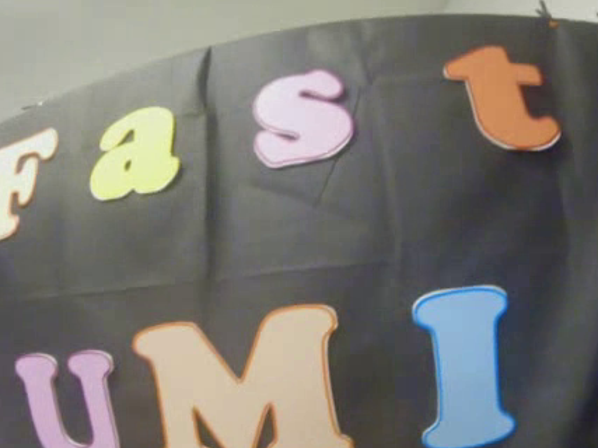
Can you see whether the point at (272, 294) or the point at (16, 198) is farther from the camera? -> The point at (16, 198)
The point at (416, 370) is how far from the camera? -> 661 millimetres
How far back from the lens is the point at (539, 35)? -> 854 millimetres
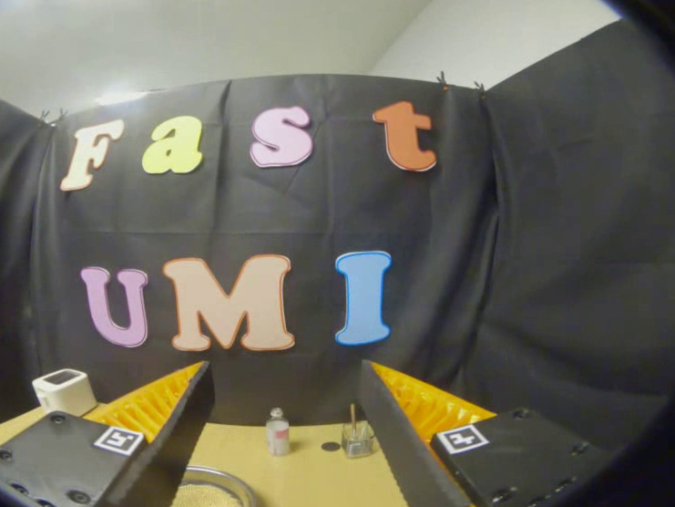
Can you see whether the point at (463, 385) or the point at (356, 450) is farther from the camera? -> The point at (463, 385)
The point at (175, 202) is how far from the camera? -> 761 millimetres
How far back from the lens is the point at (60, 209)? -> 704 millimetres
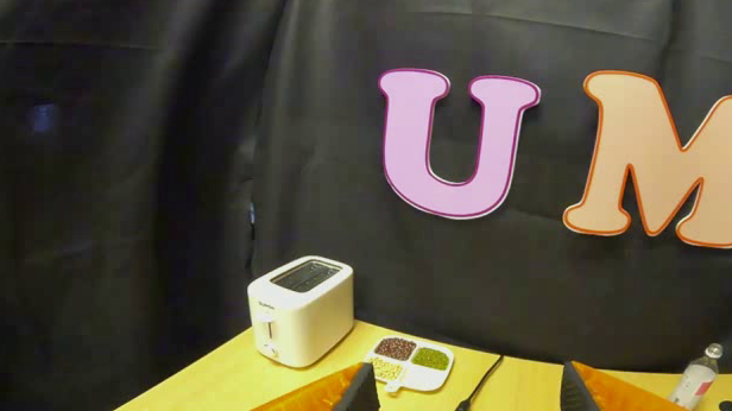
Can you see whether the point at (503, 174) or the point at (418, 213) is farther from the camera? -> The point at (418, 213)
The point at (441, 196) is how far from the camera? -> 702 millimetres
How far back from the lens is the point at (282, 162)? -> 864 millimetres
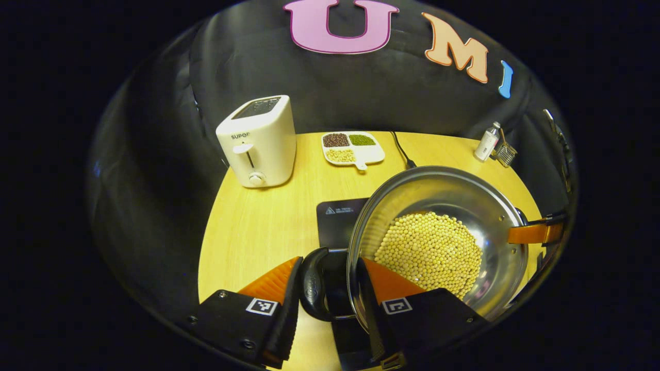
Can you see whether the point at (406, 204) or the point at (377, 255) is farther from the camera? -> The point at (406, 204)
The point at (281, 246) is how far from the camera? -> 253 millimetres
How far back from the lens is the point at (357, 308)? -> 89 millimetres
